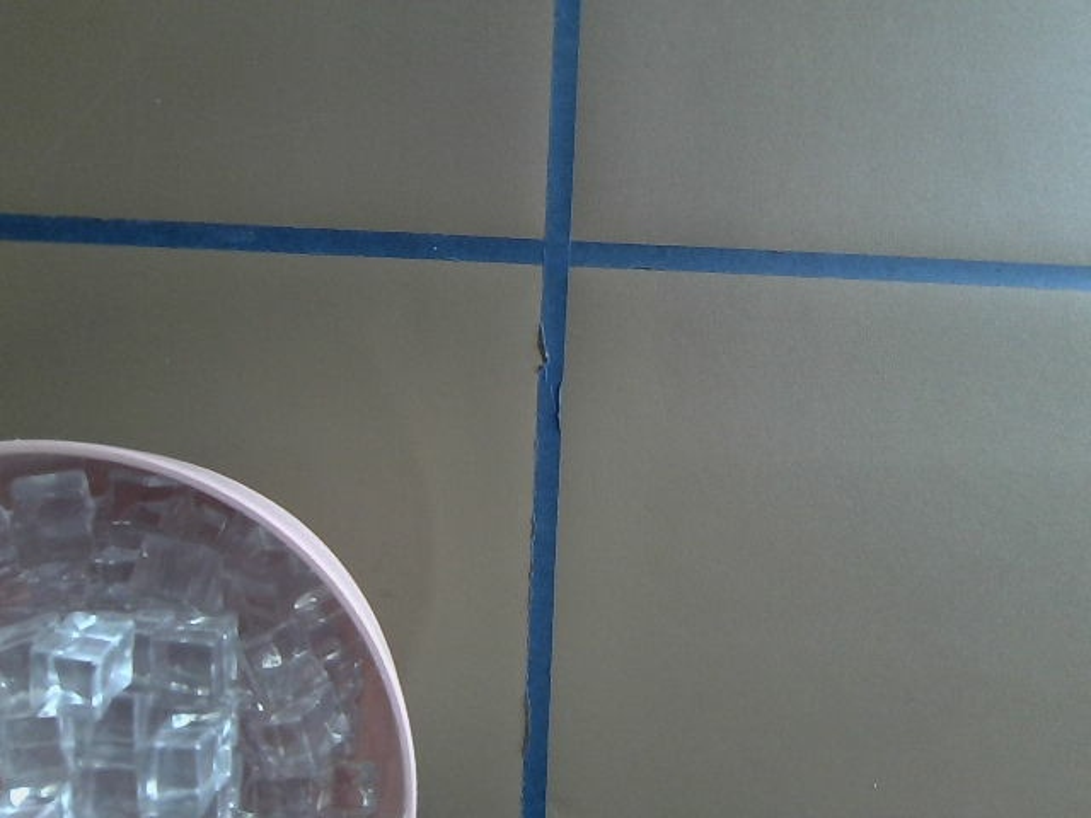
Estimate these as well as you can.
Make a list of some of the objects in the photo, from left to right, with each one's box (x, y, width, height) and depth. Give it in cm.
- clear plastic cube: [0, 716, 68, 83]; 25.8 cm
- clear plastic cube: [0, 506, 19, 72]; 25.2 cm
- clear plastic cube: [10, 469, 85, 98]; 25.0 cm
- clear plastic cube: [63, 690, 96, 79]; 25.9 cm
- clear plastic cube: [131, 535, 92, 79]; 25.9 cm
- clear plastic cube: [138, 721, 94, 97]; 26.0 cm
- clear plastic cube: [150, 614, 87, 85]; 26.0 cm
- clear plastic cube: [242, 685, 106, 94]; 26.6 cm
- clear plastic cube: [242, 622, 87, 89]; 26.2 cm
- clear plastic cube: [329, 762, 51, 54]; 27.3 cm

